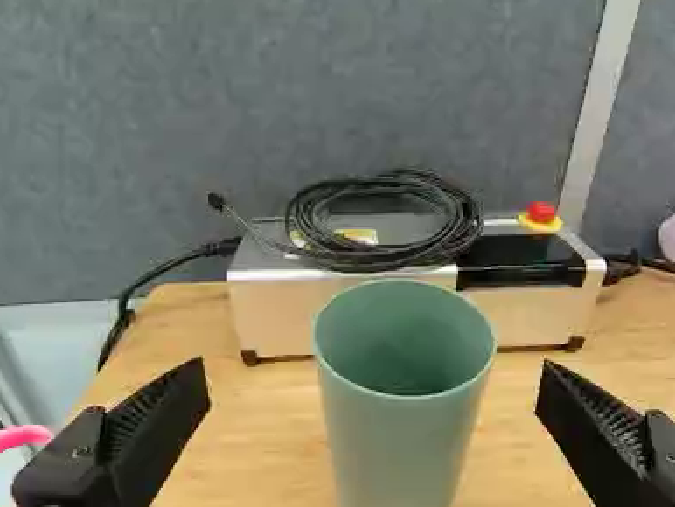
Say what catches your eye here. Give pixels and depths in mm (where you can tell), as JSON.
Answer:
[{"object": "silver-and-black box", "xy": [516, 315], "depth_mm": 380}, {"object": "coiled black cable", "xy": [385, 221]}, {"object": "grey fabric partition", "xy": [221, 32], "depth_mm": 458}]

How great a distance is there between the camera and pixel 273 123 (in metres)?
0.50

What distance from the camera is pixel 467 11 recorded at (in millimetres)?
450

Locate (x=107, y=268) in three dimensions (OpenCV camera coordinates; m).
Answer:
(-0.301, 0.020, 0.578)

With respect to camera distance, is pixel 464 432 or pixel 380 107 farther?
pixel 380 107

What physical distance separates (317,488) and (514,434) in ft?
0.53

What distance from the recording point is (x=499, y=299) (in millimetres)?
371

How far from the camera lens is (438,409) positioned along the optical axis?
0.16 m

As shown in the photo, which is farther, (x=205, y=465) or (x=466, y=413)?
(x=205, y=465)

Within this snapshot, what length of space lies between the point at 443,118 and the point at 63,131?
435 mm

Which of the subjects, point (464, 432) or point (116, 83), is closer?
point (464, 432)

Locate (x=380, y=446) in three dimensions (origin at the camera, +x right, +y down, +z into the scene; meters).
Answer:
(0.019, 0.083, 0.174)

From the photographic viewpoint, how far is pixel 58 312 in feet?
1.98

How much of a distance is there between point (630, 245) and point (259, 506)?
2.008 feet

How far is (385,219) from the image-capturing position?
17.81 inches

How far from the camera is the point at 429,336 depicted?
0.24m

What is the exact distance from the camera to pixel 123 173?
523mm

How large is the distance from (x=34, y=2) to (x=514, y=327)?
570 mm
